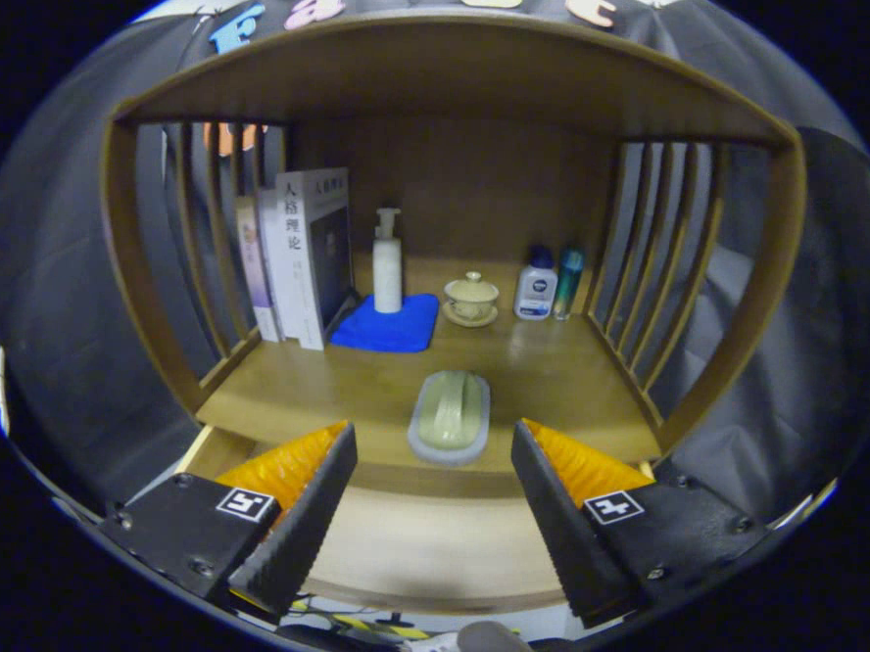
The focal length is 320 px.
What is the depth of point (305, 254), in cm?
34.6
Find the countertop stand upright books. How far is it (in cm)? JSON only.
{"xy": [303, 256], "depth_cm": 34.8}
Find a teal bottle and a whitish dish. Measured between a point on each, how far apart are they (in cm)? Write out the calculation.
Teal bottle: pixel (569, 279), depth ≈ 49.6 cm
Whitish dish: pixel (471, 302), depth ≈ 46.5 cm
Difference in the image plane ≈ 17.5 cm
Depth difference = 49.6 - 46.5 = 3.1 cm
Distance = √(difference in the image plane² + depth difference²) = √(17.5² + 3.1²) = 17.8 cm
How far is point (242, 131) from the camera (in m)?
0.285
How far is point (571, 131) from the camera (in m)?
0.388
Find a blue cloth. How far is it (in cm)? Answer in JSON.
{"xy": [386, 323], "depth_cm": 46.8}
